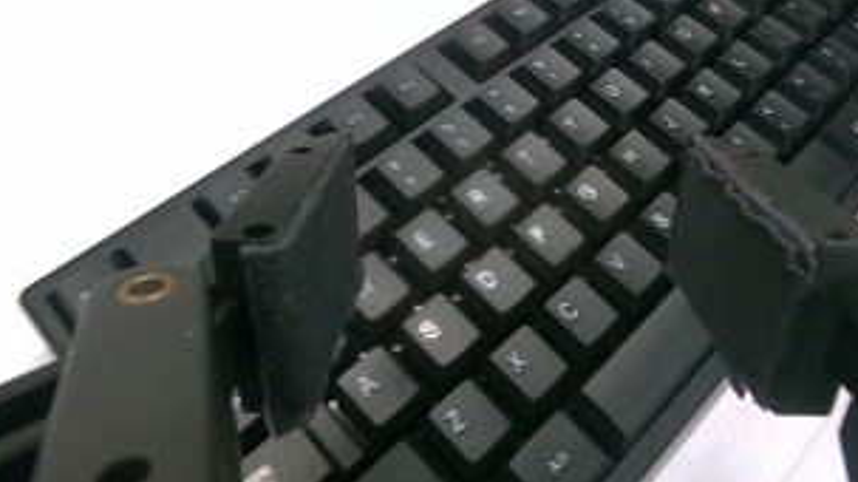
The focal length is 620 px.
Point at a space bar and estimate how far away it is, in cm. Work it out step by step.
Position in the image: (641, 378)
Edge pixels: (621, 349), (672, 395)
Size in the image = √((672 - 621)² + (395 - 349)²) = 69 px
Physical size ≈ 1.5 cm
Depth = focal length × physical size / size in the image = 620 × 1.5 / 69 = 13.5 cm
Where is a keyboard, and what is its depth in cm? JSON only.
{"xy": [777, 24], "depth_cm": 20.3}
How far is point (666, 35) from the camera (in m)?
0.197
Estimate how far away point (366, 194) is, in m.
0.157
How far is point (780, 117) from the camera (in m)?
0.184
